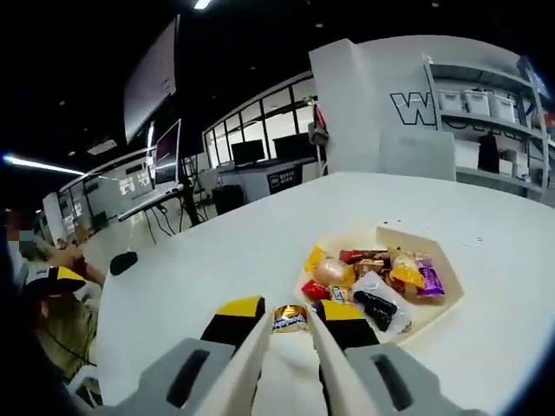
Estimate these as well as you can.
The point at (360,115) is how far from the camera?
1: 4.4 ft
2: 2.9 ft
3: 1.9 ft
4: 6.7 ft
4: 6.7 ft
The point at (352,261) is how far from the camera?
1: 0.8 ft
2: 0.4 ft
1: 0.8 ft
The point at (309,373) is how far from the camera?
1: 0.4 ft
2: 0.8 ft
1: 0.4 ft
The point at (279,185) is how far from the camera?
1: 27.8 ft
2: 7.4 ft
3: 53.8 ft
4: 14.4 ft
2: 7.4 ft
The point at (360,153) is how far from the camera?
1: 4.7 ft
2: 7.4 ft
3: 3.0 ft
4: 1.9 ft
2: 7.4 ft
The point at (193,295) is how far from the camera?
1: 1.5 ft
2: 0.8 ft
2: 0.8 ft
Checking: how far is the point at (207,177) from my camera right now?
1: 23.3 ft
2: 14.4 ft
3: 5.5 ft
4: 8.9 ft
2: 14.4 ft
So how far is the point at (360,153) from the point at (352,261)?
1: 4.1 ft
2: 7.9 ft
2: 7.9 ft
